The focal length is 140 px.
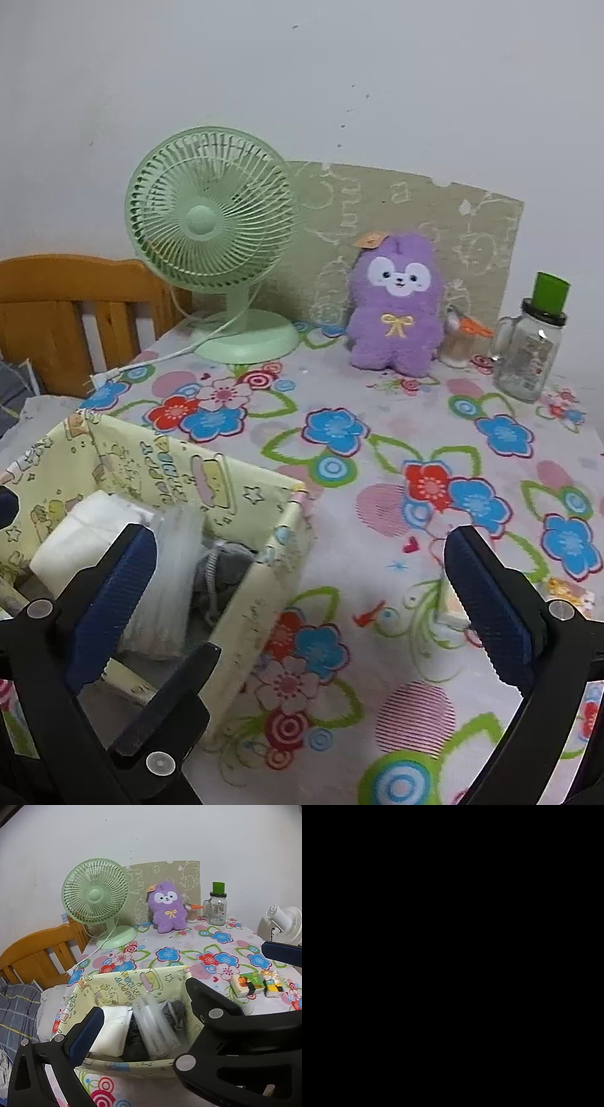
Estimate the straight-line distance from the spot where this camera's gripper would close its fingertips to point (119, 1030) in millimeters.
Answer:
113

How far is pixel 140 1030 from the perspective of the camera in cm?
19.1

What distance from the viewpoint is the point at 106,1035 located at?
0.622 ft

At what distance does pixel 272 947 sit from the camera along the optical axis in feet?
0.34

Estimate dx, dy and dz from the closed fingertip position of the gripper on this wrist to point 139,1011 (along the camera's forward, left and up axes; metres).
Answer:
(0.085, 0.029, -0.041)

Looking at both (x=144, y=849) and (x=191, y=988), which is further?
(x=144, y=849)

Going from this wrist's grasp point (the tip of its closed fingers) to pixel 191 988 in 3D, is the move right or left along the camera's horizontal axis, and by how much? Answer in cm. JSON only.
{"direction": "right", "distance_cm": 1.7}

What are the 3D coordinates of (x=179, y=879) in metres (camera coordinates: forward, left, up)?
(0.578, -0.120, 0.352)

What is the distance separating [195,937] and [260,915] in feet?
1.99

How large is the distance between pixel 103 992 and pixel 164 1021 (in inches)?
5.20

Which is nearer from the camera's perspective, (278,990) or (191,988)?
(191,988)

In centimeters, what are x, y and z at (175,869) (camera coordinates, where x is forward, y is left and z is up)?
(55.2, -10.2, 39.0)

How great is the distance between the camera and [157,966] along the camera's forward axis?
39.2cm

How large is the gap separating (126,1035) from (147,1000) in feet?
0.22

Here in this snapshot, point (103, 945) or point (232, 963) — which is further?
point (103, 945)

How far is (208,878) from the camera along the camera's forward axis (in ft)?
1.90

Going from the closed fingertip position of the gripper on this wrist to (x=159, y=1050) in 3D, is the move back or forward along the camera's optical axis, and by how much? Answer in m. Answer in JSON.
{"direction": "forward", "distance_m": 0.030}

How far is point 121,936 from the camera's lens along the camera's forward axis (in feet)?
1.78

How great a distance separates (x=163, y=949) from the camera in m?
0.45

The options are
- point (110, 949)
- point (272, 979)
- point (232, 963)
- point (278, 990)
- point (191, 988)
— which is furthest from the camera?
point (110, 949)

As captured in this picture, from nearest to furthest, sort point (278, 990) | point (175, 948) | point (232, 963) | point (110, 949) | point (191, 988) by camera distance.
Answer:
point (191, 988) < point (278, 990) < point (232, 963) < point (175, 948) < point (110, 949)

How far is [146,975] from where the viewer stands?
234 mm

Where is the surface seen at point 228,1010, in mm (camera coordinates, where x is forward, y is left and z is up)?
(59, -37, -26)

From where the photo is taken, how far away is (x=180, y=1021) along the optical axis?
0.20 m

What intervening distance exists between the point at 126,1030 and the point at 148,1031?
0.134 feet

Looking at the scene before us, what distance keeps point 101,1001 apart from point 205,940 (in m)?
0.38

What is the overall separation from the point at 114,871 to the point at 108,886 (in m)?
0.05
